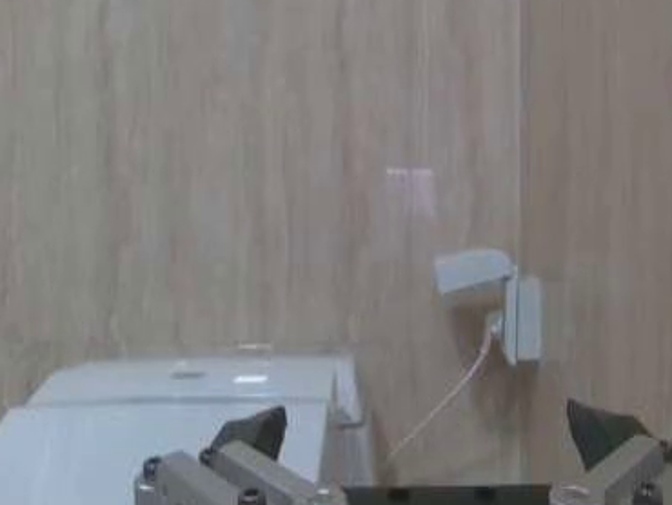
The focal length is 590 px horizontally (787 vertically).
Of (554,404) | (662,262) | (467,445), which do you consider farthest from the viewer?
(467,445)

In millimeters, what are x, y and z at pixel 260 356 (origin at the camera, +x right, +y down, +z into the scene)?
(-116, 124, 944)

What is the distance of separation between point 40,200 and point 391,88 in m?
0.571

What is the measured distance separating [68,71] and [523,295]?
2.485 ft

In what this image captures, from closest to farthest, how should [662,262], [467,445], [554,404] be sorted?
[662,262]
[554,404]
[467,445]

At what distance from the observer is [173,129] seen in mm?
967

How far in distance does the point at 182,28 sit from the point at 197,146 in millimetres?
147

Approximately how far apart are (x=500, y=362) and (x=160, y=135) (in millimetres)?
606

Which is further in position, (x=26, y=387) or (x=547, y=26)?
(x=26, y=387)

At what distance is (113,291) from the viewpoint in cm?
96.4

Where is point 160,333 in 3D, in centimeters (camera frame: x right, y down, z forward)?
(-27.2, 9.5, 95.6)

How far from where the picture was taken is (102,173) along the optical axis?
0.972 meters

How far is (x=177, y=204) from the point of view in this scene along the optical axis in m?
0.962

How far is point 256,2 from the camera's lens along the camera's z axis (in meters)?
0.966

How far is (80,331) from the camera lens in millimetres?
965

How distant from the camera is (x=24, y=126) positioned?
3.222 feet

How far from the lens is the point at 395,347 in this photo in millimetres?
929

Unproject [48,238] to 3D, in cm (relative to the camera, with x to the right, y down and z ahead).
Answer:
(-44.9, -1.6, 97.4)

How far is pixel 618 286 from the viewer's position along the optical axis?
0.454 meters

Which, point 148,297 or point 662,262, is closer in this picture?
point 662,262

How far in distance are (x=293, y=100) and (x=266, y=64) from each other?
63 millimetres

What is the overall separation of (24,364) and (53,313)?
0.240 feet

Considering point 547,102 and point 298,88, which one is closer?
point 547,102
